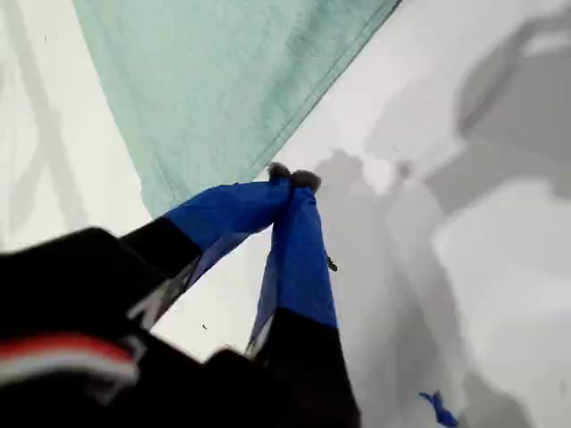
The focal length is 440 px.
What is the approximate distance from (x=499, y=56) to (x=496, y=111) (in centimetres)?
1.7

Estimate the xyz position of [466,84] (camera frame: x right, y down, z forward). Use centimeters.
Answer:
(6.1, -4.4, 14.7)

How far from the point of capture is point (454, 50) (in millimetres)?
148

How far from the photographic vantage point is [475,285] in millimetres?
151

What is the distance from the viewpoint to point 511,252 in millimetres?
144

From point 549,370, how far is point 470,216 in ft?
0.178

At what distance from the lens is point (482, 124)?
0.146m

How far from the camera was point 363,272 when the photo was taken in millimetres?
173

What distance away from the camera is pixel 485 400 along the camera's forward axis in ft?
0.497

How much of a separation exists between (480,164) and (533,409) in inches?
3.22

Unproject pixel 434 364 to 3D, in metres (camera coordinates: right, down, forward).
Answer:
(0.055, 0.055, 0.160)

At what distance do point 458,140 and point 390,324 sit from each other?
7.2cm

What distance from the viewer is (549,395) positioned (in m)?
0.141

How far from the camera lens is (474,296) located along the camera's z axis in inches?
5.95

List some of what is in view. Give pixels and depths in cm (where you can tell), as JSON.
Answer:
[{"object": "blue scrap", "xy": [437, 408], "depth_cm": 16.1}, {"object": "tshirt", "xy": [223, 80]}]
